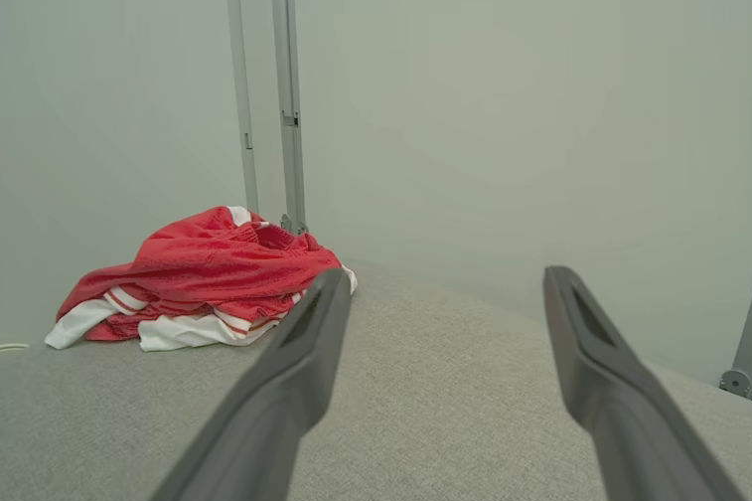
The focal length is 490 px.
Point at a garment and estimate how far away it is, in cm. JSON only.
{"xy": [219, 275], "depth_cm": 44.7}
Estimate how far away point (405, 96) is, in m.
0.941
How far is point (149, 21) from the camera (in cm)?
88.4
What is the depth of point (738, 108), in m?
0.608
